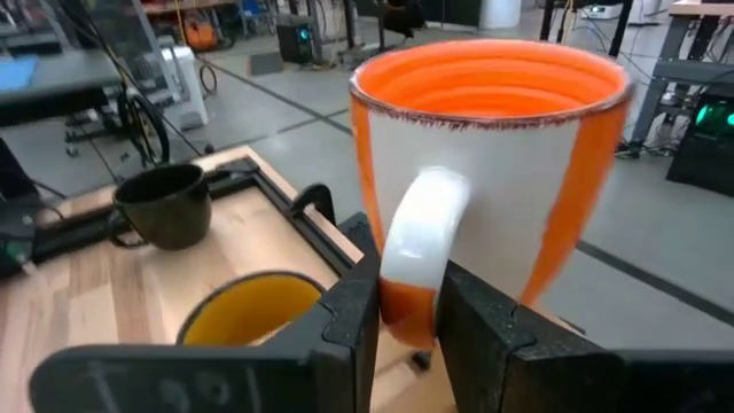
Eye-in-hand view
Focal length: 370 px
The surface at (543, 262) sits 114 mm from the camera.
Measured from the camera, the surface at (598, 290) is 1434 mm away.
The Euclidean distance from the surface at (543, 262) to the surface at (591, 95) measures 62 mm.
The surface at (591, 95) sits 128 mm from the camera.
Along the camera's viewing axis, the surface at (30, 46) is 1035 mm out.
